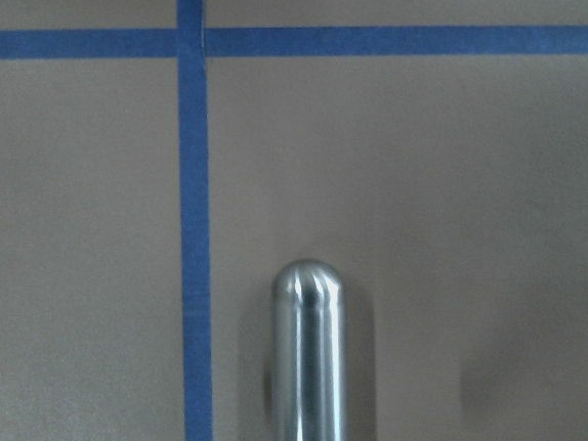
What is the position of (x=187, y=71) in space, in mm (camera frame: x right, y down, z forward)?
(-38, -53, 169)

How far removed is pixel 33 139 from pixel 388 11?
5.30 inches

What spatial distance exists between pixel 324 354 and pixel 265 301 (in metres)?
0.028

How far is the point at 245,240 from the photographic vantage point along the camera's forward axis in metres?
0.172

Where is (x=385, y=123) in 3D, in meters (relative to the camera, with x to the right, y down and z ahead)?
(0.033, -0.035, 0.171)

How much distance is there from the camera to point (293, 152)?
17.0cm

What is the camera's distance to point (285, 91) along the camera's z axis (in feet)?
0.555

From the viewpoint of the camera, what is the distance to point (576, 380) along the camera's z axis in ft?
0.579

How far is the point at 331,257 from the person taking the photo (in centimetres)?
17.3

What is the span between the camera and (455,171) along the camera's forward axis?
0.172m

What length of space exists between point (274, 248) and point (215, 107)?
0.178 ft

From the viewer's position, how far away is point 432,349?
17.5 centimetres

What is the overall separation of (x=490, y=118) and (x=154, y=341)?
0.478ft

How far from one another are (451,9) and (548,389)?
0.143m

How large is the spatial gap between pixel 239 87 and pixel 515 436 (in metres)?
0.163

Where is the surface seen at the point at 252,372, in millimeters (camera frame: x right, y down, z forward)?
(-15, 56, 174)

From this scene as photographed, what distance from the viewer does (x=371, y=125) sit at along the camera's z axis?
17.0cm

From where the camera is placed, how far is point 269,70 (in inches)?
6.65
